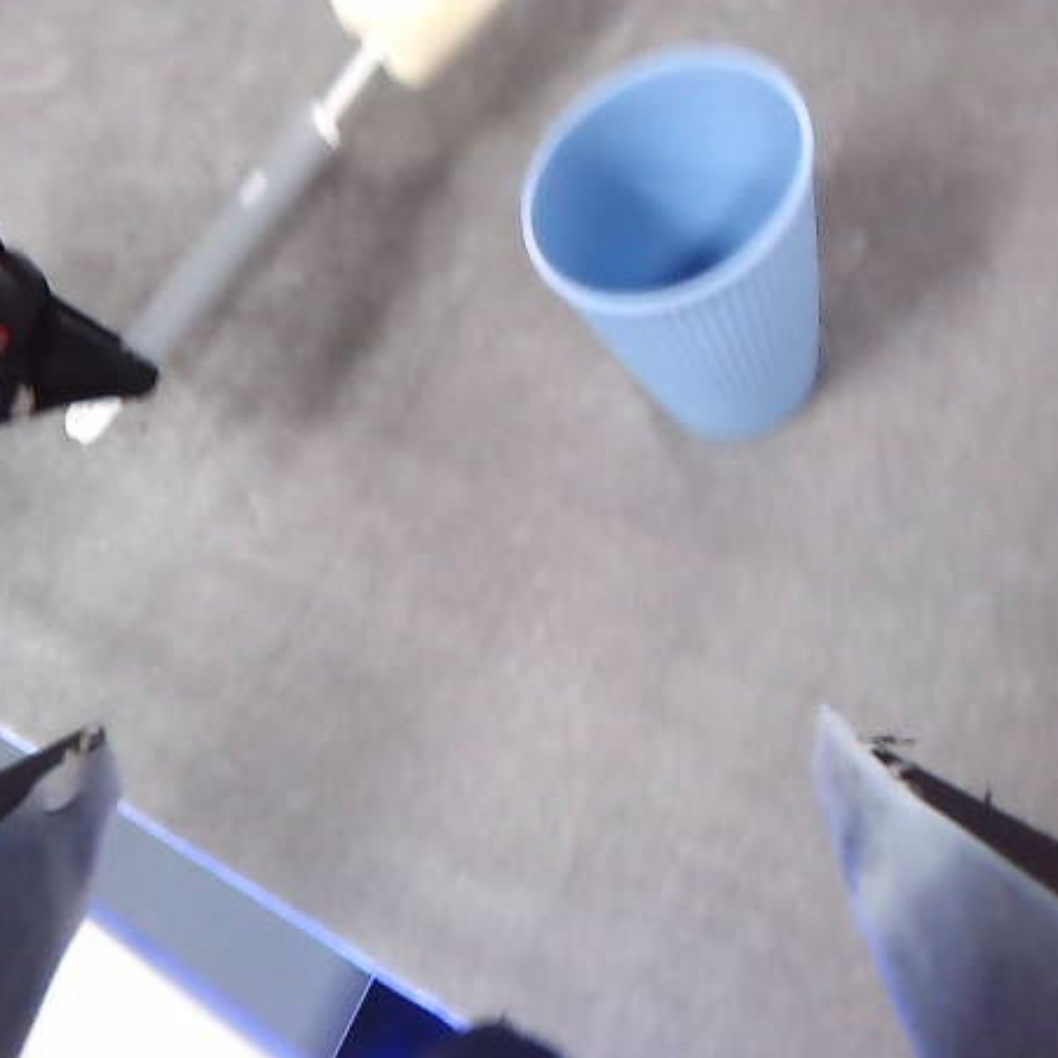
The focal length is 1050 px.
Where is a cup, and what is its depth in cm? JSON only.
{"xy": [681, 235], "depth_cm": 36.6}
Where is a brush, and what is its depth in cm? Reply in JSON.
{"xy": [256, 202], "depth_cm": 52.6}
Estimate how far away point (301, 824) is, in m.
0.395
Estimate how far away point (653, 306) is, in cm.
28.2
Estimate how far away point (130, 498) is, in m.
0.493
